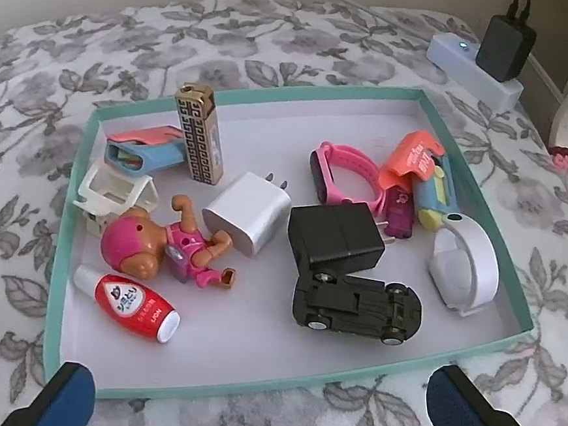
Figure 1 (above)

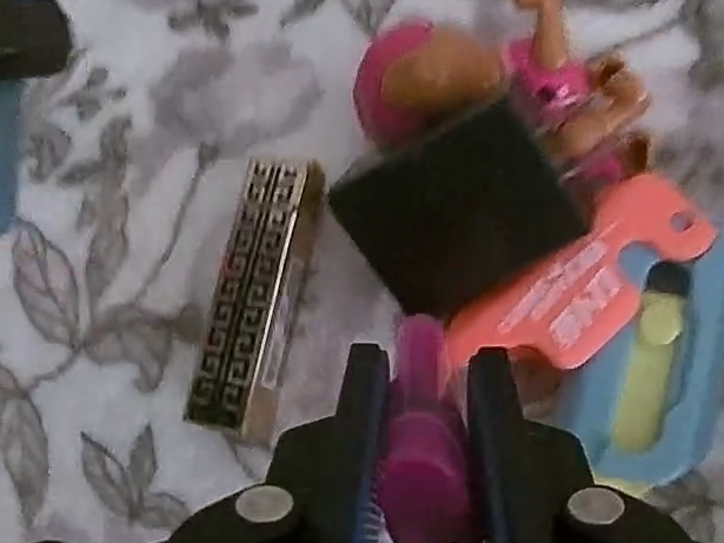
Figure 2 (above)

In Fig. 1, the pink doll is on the left.
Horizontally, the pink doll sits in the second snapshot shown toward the right.
